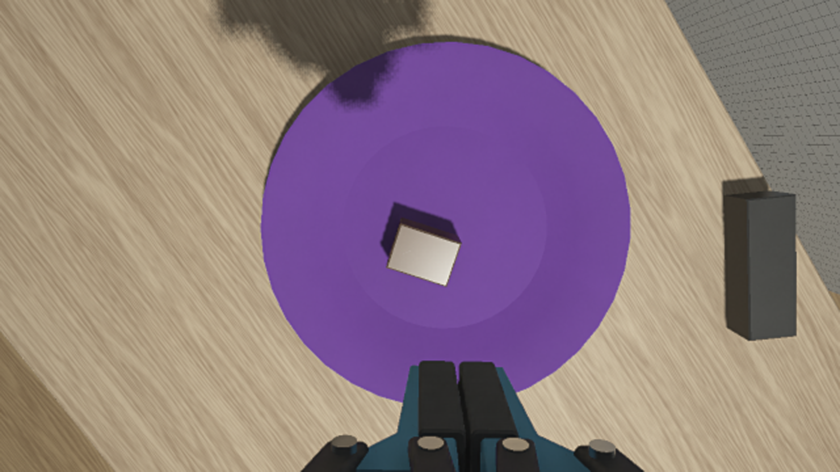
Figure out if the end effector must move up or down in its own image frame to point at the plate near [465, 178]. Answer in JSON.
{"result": "up"}

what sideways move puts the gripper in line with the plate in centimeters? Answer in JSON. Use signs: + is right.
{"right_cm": 2}

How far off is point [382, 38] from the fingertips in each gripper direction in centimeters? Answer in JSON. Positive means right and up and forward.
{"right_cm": -4, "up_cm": 14, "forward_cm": 29}

